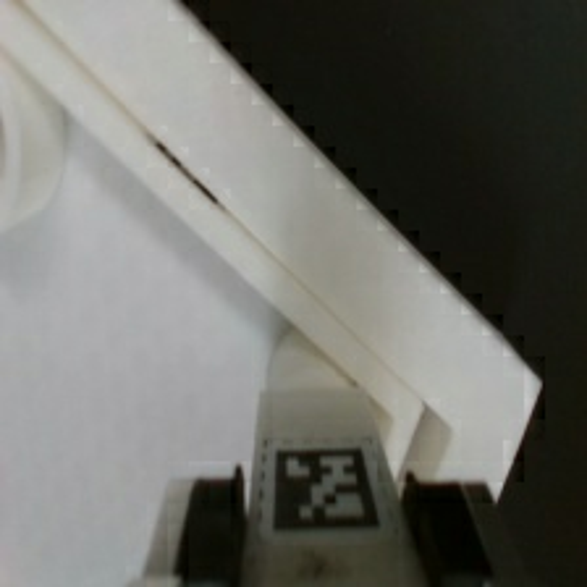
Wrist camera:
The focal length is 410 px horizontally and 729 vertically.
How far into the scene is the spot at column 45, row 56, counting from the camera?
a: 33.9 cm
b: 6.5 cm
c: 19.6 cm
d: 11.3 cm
d
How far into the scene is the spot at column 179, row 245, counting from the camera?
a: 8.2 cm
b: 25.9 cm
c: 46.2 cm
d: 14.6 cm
d
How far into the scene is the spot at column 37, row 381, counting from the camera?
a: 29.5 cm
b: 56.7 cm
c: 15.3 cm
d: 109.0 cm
c
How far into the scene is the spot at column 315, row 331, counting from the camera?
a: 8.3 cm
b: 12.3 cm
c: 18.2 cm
b
